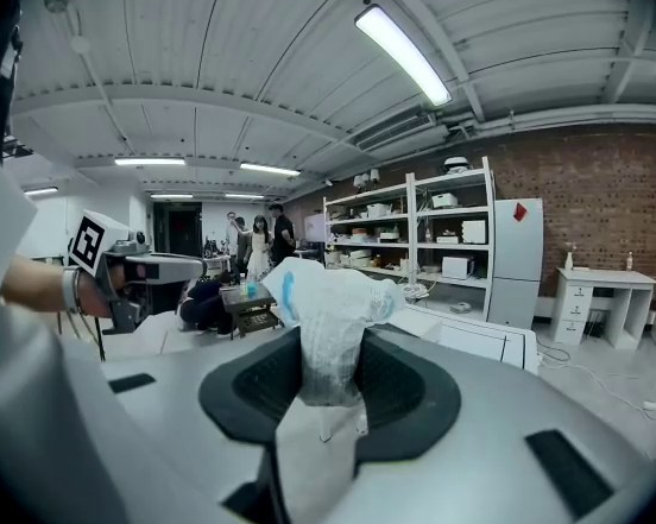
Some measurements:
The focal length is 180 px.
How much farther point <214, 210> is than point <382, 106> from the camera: 4.35 meters.
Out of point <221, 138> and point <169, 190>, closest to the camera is point <221, 138>.
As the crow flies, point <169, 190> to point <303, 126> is 5.23 meters.
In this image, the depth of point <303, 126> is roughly 2.07 meters.
